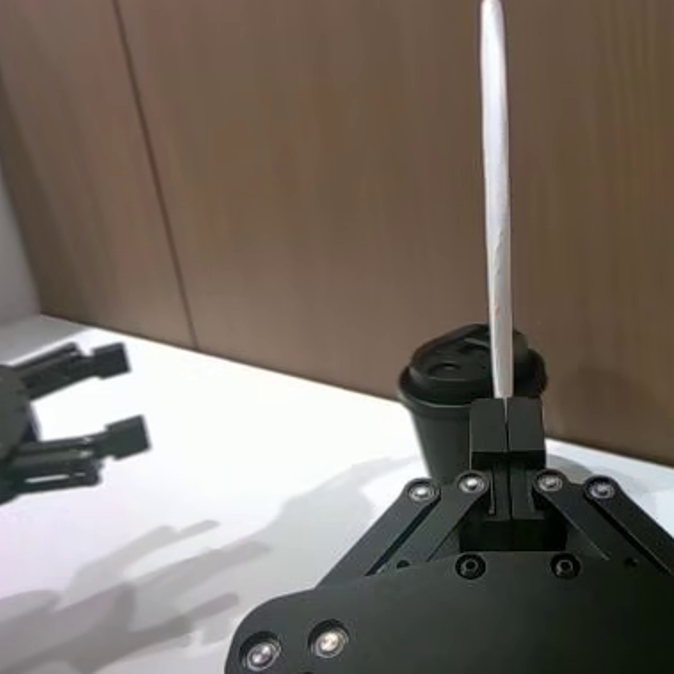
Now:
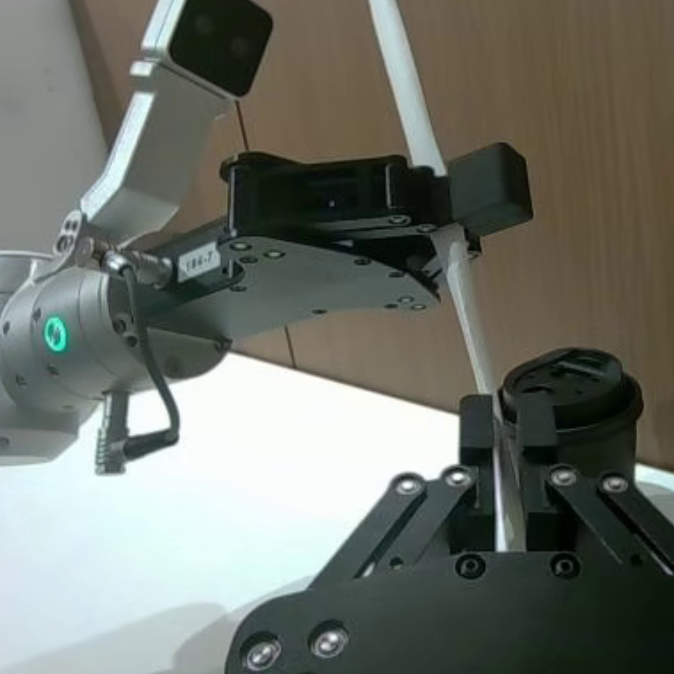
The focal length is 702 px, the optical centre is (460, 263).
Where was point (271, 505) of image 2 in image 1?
[167, 492]
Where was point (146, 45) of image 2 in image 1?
moved
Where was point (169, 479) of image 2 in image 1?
hidden
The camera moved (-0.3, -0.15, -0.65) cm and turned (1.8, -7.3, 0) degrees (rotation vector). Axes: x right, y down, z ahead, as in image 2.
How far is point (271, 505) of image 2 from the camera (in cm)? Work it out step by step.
Match in image 1: (167, 492)
Lens distortion: small
Corrected for the turn = (167, 492) rotated by (-1.8, 7.3, 0) degrees = (265, 506)
Disparity in x = 265 - 271 = -6 px, too small to triangulate
Estimated depth ≈ 52.5 cm
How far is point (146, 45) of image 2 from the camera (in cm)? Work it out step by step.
Match in image 1: it moved, so can't triangulate
Estimated depth ≈ 28.5 cm
